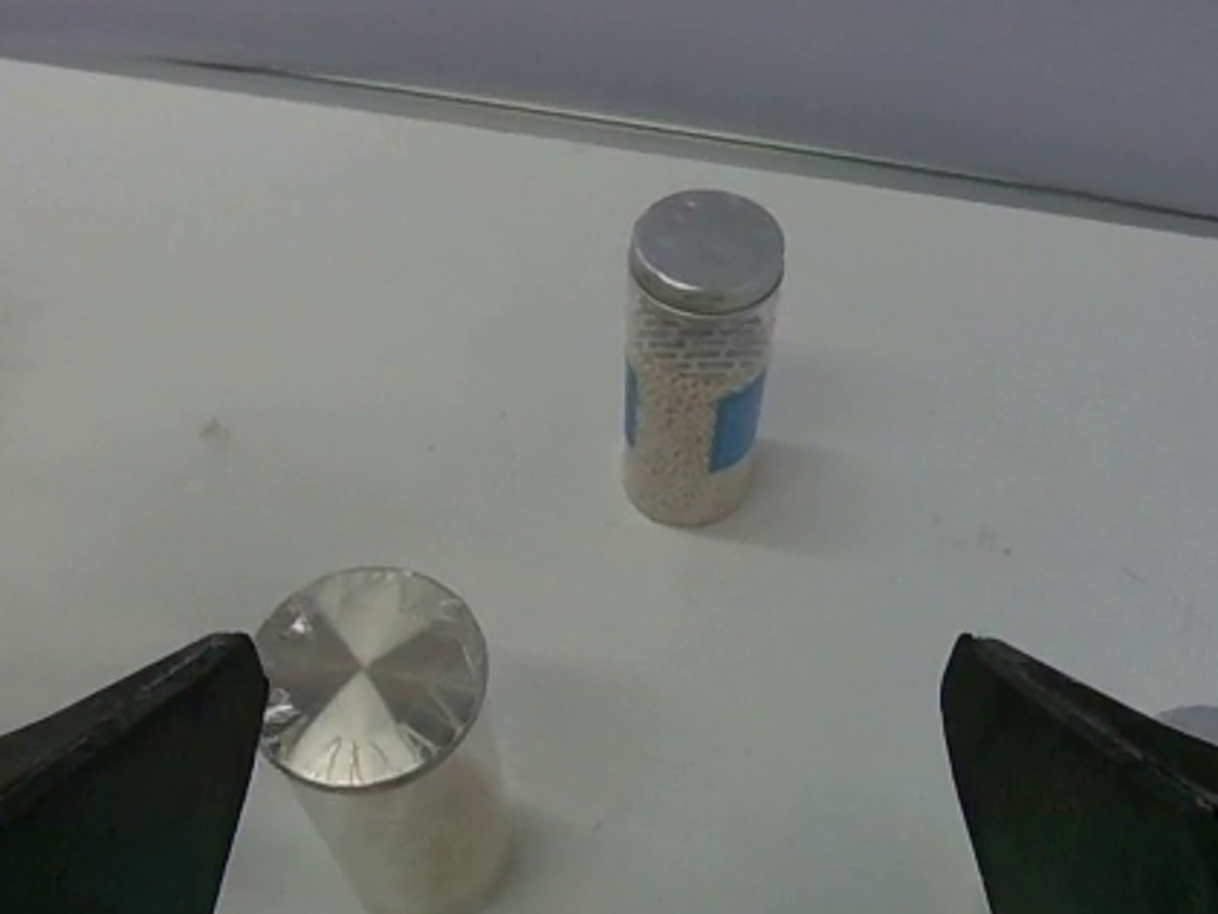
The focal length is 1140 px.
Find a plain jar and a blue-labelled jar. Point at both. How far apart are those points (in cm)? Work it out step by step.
Plain jar: at (380, 747), depth ~ 30.1 cm
Blue-labelled jar: at (698, 362), depth ~ 43.3 cm
Offset across the image ~ 15.2 cm
Depth offset = 43.3 - 30.1 = 13.2 cm
Straight-line distance = sqrt(offset across the image**2 + depth offset**2) = sqrt(15.2**2 + 13.2**2) = 20.1 cm
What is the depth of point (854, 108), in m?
0.67
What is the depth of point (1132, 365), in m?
0.58
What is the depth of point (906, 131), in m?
0.67
